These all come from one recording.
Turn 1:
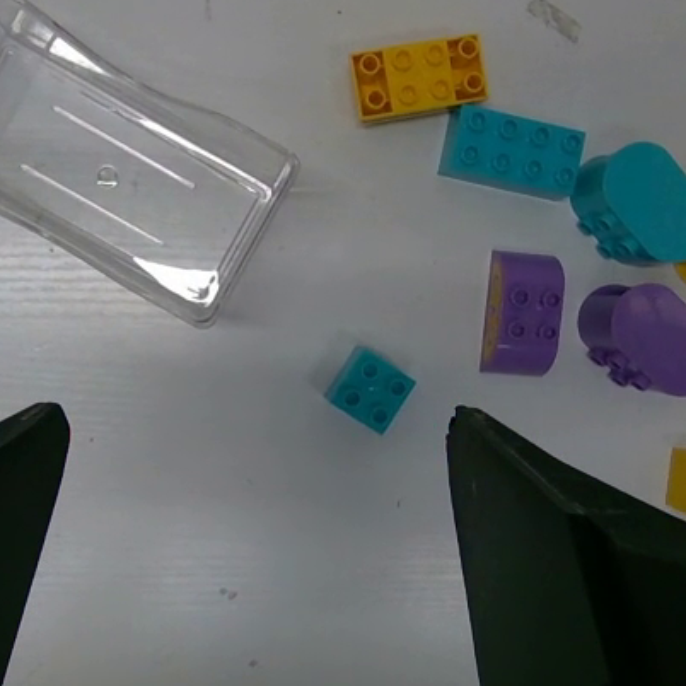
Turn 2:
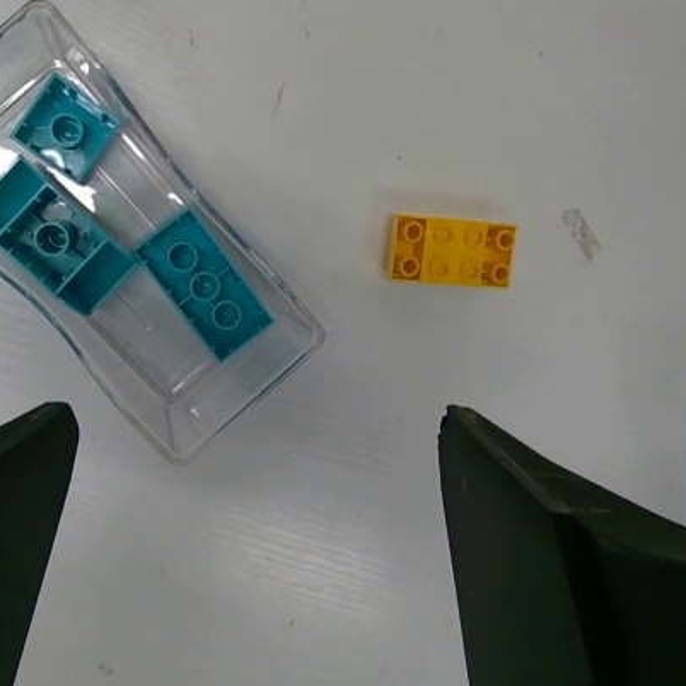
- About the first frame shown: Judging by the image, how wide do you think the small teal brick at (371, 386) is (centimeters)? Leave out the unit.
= 3.4
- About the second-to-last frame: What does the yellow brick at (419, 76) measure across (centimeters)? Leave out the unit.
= 3.4
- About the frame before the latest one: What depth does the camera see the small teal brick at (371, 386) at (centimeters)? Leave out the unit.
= 32.3
